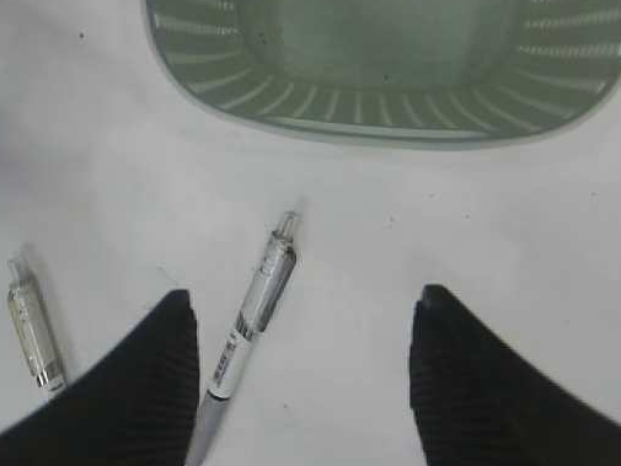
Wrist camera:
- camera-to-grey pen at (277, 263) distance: 11.0 in
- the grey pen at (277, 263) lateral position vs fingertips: left 0.3 in
